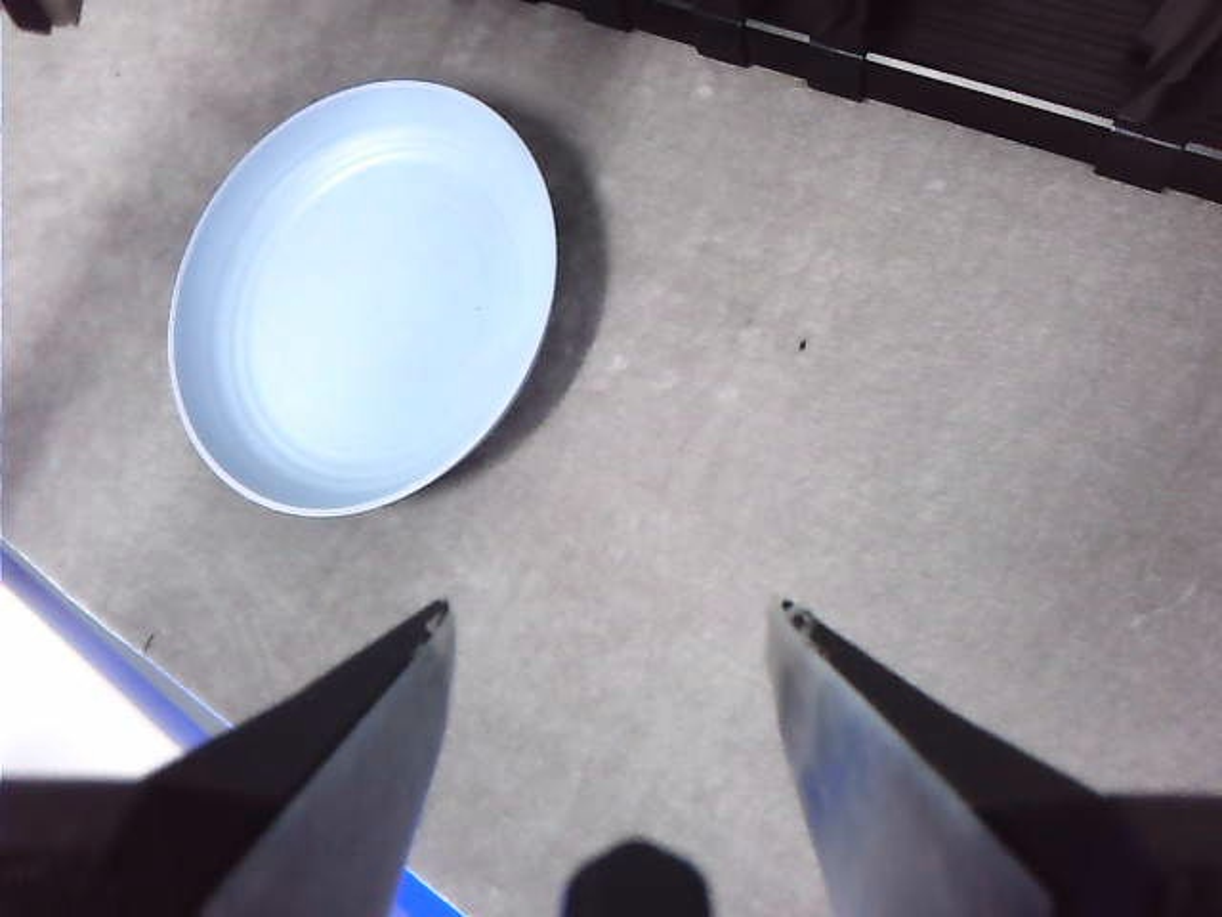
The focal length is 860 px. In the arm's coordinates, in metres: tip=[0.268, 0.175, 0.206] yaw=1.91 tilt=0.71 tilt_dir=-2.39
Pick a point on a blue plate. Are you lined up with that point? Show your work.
Blue plate: at (365, 295)
Where the gripper would land, going straight down: (796, 666)
Error right in the picture ≈ -0.194 m
Error up in the picture ≈ 0.169 m
Picture right, in the arm's axes = (cos(yaw), sin(yaw)) = (cos(1.91), sin(1.91)) = (-0.333, 0.943)
Picture up, in the arm's axes = (-sin(yaw), cos(yaw)) = (-0.943, -0.333)
Move = error right × picture right + error up × picture up = -0.194 × (-0.333, 0.943) + 0.169 × (-0.943, -0.333) = (-0.095, -0.239) m
New position = tip + move = (0.268, 0.175) + (-0.095, -0.239) = (0.173, -0.064) m
Distance to move = √((-0.095)² + (-0.239)²) = 0.257 m
Lined up (within 0.02 m)? 0.257 ≥ 0.02, so no
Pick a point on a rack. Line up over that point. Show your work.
Rack: at (993, 79)
Where the gripper would land, going straight down: (796, 666)
Error right in the picture ≈ 0.083 m
Error up in the picture ≈ 0.207 m
Picture right, in the arm's axes = (cos(yaw), sin(yaw)) = (cos(1.91), sin(1.91)) = (-0.333, 0.943)
Picture up, in the arm's axes = (-sin(yaw), cos(yaw)) = (-0.943, -0.333)
Move = error right × picture right + error up × picture up = 0.083 × (-0.333, 0.943) + 0.207 × (-0.943, -0.333) = (-0.223, 0.009) m
New position = tip + move = (0.268, 0.175) + (-0.223, 0.009) = (0.045, 0.184) m
Distance to move = √((-0.223)² + 0.009²) = 0.223 m
Already lined up (within 0.02 m)? 0.223 ≥ 0.02, so no
